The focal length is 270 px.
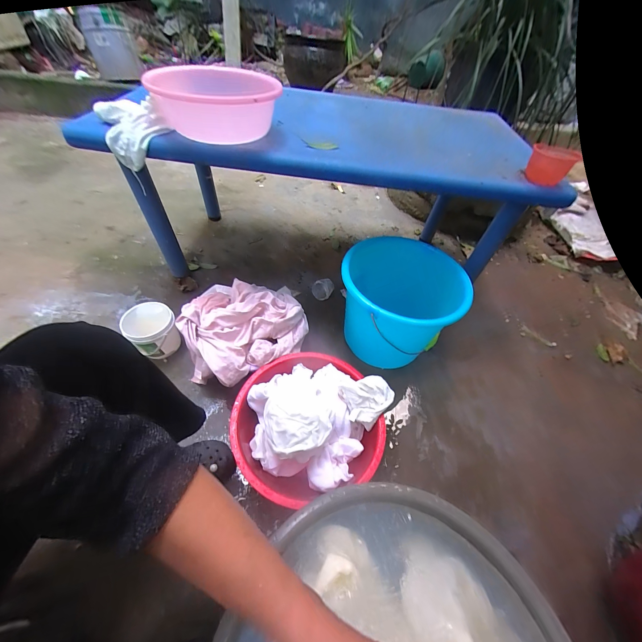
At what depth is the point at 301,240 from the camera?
4.024ft

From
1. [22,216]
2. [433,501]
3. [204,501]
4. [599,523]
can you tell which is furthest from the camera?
[22,216]

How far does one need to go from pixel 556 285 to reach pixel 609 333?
9.96 inches

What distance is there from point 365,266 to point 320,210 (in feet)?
2.35

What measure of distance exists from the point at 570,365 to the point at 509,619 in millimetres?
778

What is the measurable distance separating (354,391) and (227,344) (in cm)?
32.4

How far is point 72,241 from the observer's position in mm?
1062

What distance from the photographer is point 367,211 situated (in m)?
1.36

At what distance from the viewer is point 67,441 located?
0.648 feet

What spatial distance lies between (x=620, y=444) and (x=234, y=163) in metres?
1.19

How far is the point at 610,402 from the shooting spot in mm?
803

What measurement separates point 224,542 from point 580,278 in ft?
5.07

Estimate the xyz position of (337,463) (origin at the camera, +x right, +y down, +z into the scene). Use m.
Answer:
(0.036, 0.318, 0.612)

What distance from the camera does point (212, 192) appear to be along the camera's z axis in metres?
1.15

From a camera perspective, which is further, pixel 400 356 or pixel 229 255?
pixel 229 255

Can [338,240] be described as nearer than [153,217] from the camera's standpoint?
No

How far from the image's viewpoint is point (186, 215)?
1.26 metres

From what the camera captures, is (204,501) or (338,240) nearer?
(204,501)

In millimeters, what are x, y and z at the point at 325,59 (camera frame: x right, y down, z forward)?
(26, -1611, 1686)

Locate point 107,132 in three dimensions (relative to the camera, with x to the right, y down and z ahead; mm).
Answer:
(-444, -392, 571)

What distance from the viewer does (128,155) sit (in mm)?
594

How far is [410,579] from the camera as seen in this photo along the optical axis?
0.42m

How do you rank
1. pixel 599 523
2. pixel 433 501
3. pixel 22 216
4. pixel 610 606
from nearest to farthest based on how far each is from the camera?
pixel 433 501 → pixel 610 606 → pixel 599 523 → pixel 22 216
